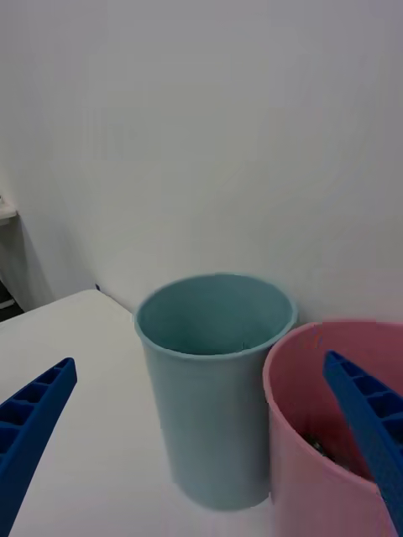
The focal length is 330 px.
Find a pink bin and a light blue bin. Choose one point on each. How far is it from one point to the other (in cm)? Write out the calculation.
Pink bin: pixel (306, 491), depth ≈ 20.9 cm
Light blue bin: pixel (195, 346), depth ≈ 43.8 cm
Offset across the image ≈ 8.4 cm
Depth offset = 43.8 - 20.9 = 22.9 cm
Distance = √(offset across the image² + depth offset²) = √(8.4² + 22.9²) = 24.4 cm
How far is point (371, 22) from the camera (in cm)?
24.3
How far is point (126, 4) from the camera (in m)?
0.444
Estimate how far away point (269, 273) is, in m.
0.408
